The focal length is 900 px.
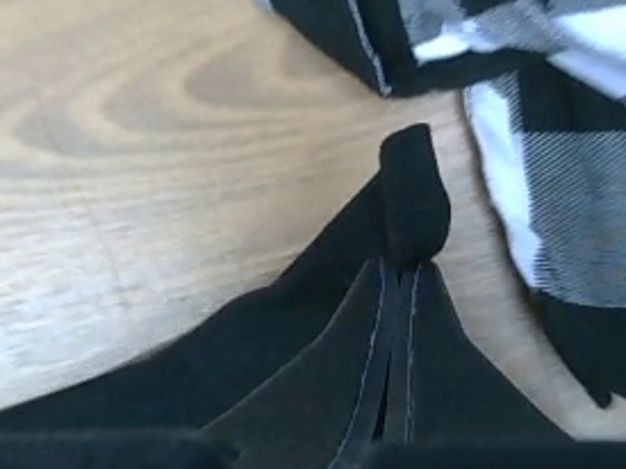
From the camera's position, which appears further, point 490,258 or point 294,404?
point 490,258

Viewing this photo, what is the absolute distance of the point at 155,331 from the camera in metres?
0.226

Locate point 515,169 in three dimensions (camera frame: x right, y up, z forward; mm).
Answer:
(47, 15, 204)

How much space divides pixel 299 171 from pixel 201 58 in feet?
0.119

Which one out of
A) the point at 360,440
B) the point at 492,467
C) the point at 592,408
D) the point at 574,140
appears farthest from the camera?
the point at 592,408

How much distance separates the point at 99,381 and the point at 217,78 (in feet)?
0.256

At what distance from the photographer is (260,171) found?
0.221 m

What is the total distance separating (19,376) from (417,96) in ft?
0.385

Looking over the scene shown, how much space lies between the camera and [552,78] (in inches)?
7.91

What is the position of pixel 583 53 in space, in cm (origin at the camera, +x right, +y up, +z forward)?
(6.0, 4.0, 19.0)

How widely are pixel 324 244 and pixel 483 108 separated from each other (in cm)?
5.0

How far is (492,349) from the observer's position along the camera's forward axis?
22.1cm

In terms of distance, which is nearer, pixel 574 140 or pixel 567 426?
pixel 574 140

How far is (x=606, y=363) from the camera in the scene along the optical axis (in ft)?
0.650

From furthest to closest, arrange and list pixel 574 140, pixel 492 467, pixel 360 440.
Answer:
pixel 574 140, pixel 360 440, pixel 492 467

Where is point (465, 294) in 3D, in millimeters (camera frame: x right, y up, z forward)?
(38, -15, 220)

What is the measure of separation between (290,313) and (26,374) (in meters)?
0.066

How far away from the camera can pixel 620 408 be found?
22.0cm

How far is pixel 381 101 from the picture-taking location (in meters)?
0.217

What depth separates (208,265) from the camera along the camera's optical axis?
8.80 inches

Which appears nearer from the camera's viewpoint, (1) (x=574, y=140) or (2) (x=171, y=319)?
(1) (x=574, y=140)

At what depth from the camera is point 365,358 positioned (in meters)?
0.102

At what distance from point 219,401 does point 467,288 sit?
6.5 cm
